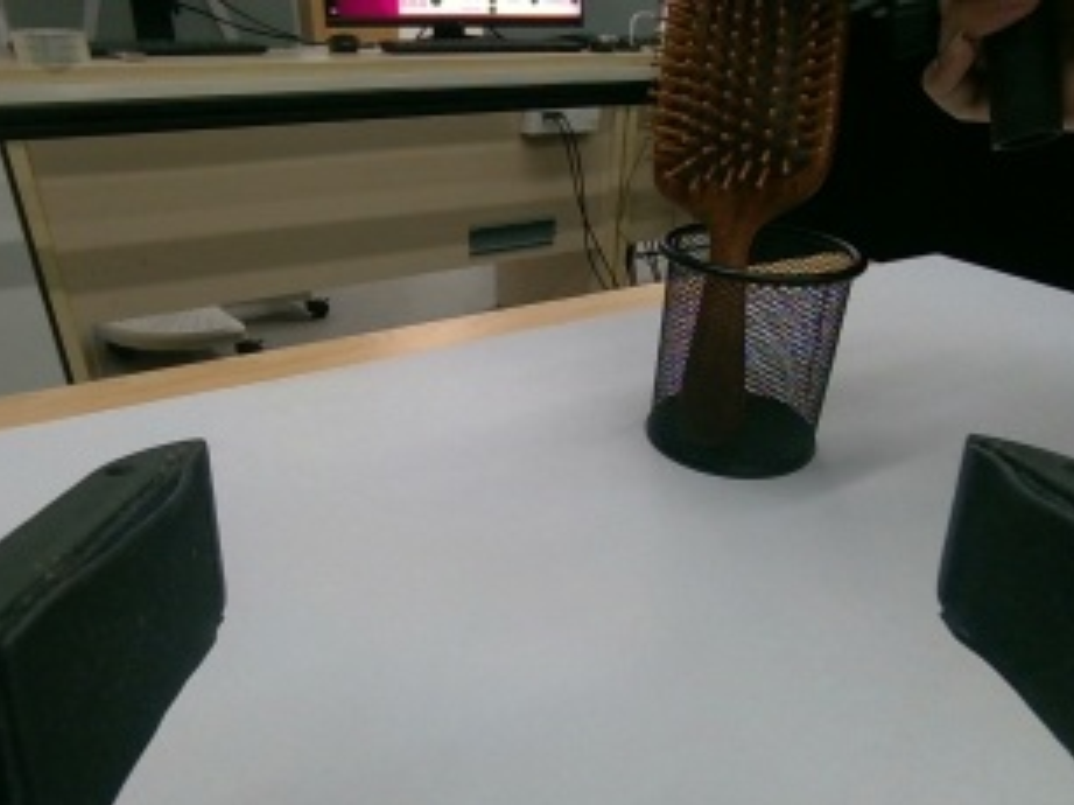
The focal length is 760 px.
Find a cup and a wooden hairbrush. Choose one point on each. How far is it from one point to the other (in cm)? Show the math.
Cup: at (750, 320), depth ≈ 31.6 cm
Wooden hairbrush: at (750, 50), depth ≈ 32.3 cm
Difference in the image plane ≈ 11.6 cm
Depth difference = 32.3 − 31.6 = 0.7 cm
Distance = √(difference in the image plane² + depth difference²) = √(11.6² + 0.7²) = 11.6 cm
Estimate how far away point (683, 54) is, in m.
0.33
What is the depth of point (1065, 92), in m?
0.32
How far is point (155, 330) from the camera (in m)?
1.84
